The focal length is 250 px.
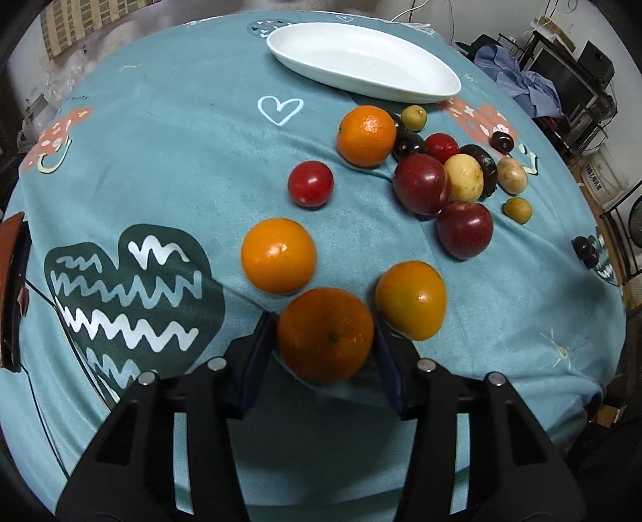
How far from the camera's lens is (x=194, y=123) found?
17.3cm

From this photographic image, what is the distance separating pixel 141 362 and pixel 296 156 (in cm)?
17.0

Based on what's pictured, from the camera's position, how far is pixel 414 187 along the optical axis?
0.141 meters

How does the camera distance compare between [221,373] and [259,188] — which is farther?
[259,188]

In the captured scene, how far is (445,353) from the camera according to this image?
12.3 centimetres

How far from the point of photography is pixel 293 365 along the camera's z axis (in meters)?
0.099

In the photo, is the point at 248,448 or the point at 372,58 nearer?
the point at 248,448

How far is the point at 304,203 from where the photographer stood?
0.478 ft

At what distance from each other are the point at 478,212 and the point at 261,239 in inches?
5.12

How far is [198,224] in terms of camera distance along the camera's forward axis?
0.459 feet

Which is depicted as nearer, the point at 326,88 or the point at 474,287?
the point at 474,287

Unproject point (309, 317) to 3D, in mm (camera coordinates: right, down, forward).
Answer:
(-5, 26, 99)

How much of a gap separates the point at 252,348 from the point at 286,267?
0.039 meters

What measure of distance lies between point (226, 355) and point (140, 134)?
21.6 cm

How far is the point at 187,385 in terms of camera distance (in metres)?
0.069

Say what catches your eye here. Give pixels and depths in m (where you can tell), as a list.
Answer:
- small red fruit [309,184]: 0.140 m
- large orange [326,333]: 0.096 m
- yellow fruit [464,178]: 0.149 m
- white plate [402,86]
- teal cloth [167,133]: 0.167 m

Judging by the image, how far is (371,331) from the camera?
0.104 m

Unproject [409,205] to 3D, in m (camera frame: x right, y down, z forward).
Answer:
(0.058, -0.032, 0.152)
